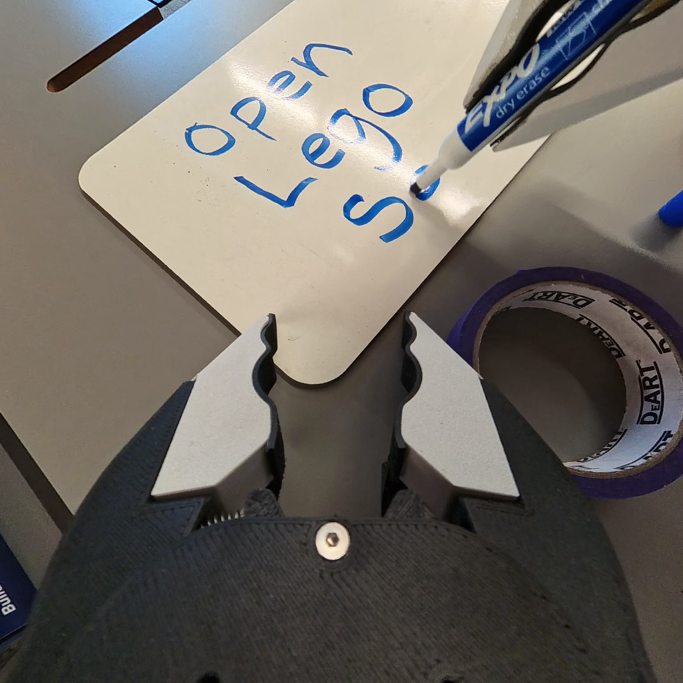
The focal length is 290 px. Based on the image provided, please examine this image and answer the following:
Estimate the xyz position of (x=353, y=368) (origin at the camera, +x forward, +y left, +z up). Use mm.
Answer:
(148, -6, -14)

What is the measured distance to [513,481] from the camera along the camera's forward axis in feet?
0.206

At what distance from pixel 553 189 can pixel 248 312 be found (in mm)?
193

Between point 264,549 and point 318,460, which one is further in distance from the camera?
point 318,460

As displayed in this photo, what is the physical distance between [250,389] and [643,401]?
0.167 m

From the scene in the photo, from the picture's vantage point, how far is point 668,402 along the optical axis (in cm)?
11.7

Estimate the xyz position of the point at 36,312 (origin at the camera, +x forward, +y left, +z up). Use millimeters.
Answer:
(167, 178, 17)

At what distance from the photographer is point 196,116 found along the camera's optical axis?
20.4 centimetres

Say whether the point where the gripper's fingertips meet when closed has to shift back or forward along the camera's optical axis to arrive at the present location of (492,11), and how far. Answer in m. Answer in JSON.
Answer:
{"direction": "forward", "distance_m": 0.063}

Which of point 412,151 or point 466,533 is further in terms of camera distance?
point 412,151

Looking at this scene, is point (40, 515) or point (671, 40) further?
point (40, 515)

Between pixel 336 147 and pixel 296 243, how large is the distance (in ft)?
0.246

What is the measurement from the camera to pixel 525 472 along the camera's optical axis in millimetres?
65

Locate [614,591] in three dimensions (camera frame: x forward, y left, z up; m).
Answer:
(0.047, -0.045, -0.041)

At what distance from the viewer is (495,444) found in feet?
0.232

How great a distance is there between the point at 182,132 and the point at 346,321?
18.2 centimetres

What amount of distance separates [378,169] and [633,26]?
0.114m

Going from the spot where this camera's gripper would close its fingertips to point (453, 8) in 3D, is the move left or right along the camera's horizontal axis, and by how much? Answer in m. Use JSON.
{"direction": "right", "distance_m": 0.086}

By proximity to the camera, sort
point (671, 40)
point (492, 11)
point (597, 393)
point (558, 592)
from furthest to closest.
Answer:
1. point (492, 11)
2. point (597, 393)
3. point (671, 40)
4. point (558, 592)

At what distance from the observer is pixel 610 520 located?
0.122 metres

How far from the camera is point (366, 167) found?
182 millimetres

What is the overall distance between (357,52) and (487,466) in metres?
0.285

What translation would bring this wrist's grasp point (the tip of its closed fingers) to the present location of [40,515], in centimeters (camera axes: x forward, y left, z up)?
(1.6, 17.7, -11.7)

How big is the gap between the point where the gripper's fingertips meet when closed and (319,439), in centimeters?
6.4

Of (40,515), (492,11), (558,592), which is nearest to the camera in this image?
(558,592)

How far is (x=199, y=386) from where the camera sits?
0.090 meters

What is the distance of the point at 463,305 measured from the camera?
0.154 m
